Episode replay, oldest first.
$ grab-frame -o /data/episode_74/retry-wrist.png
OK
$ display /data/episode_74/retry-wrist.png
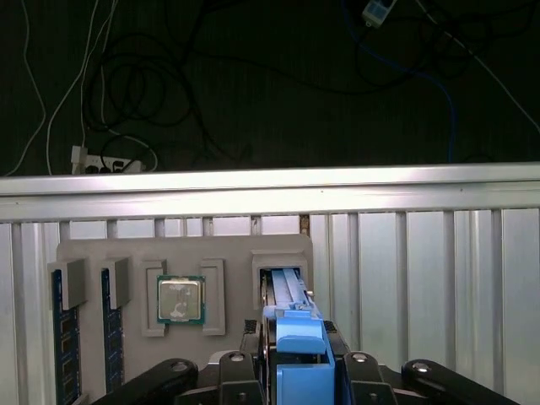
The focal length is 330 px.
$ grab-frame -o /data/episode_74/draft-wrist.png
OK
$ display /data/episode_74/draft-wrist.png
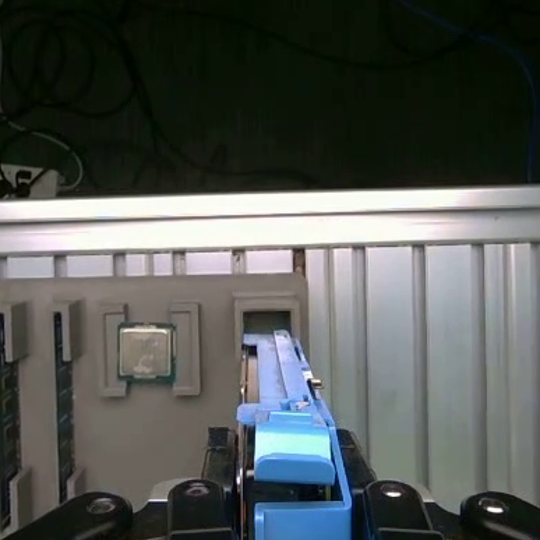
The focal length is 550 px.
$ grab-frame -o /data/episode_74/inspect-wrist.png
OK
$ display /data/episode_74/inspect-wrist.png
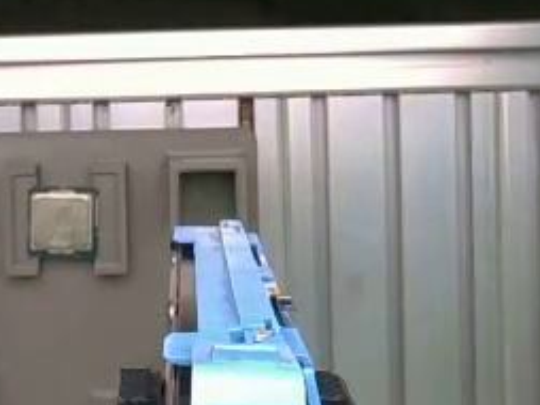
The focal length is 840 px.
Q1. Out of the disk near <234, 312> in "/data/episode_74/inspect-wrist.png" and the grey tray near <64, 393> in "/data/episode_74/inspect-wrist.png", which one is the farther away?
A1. Farther: the grey tray

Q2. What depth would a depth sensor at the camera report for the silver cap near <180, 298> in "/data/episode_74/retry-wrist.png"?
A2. Around 10.0 inches.

